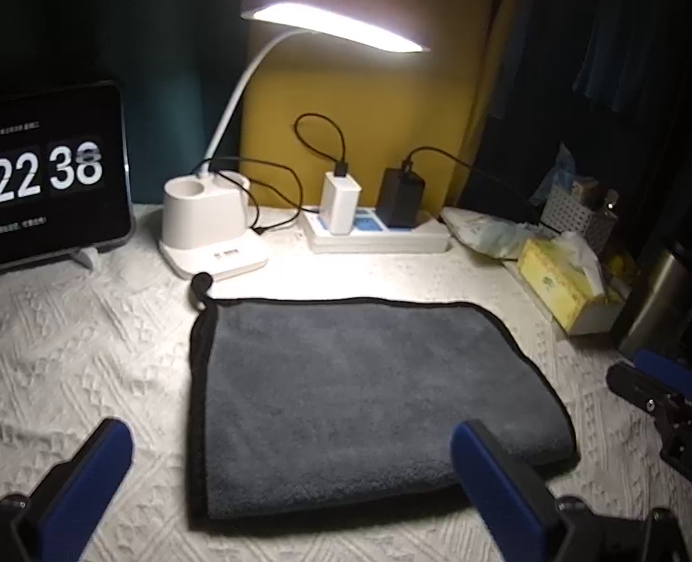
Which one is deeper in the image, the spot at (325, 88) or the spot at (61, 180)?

The farther one is the spot at (325, 88).

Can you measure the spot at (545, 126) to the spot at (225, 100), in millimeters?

Roughly 2127 mm.

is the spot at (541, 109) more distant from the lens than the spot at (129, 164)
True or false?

True.

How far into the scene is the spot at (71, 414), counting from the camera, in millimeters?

The camera is 202 mm from the spot at (71, 414).

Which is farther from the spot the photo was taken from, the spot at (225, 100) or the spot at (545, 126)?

Looks like the spot at (545, 126).

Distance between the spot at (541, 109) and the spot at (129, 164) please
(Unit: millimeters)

Close to 2259 mm.

